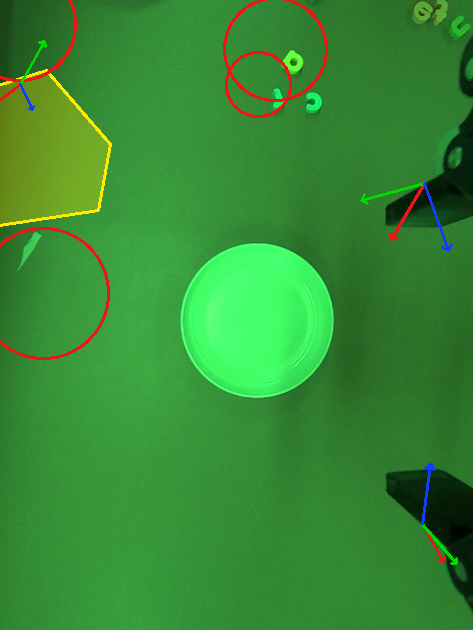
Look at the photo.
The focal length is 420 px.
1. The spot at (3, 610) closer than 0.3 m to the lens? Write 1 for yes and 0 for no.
0
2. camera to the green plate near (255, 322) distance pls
around 0.549 m
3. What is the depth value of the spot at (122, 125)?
around 0.543 m
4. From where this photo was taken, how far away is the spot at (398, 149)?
around 0.570 m
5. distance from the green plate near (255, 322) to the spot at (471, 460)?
around 0.367 m
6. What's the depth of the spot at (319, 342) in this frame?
around 0.543 m
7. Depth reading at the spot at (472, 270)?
around 0.577 m
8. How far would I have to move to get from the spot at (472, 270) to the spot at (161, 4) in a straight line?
around 0.553 m
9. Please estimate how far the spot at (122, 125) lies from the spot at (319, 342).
around 0.384 m
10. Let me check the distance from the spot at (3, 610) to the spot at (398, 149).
around 0.811 m
